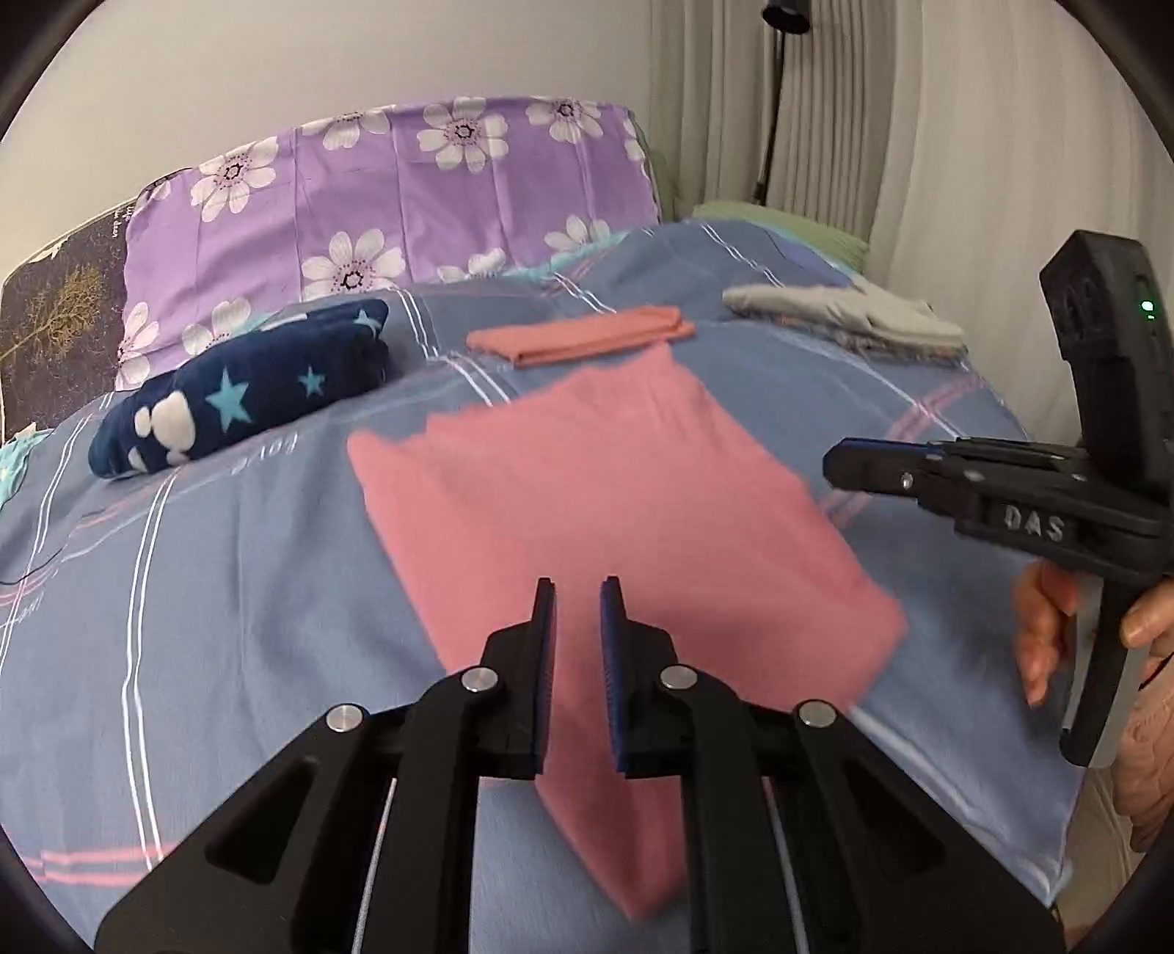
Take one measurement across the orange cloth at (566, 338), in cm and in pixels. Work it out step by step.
Real size ≈ 21.6 cm
Opposite edges: (480, 351), (688, 321)
Size in pixels = √((688 − 480)² + (351 − 321)²) = 210 px
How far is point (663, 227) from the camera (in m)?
0.841
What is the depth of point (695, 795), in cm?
5.2
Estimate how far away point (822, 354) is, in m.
0.393
